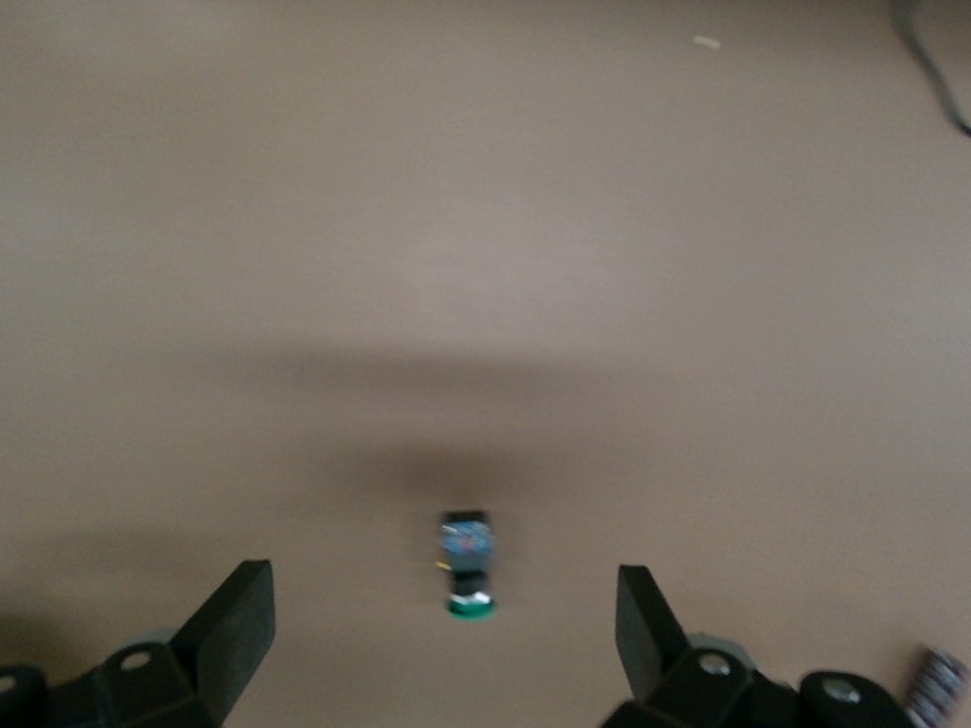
[request] In a straight line, how far is the green-capped switch at (469, 564) from the fingertips?
[reply] The separation between the fingertips and the green-capped switch at (469, 564) measures 30.0 centimeters.
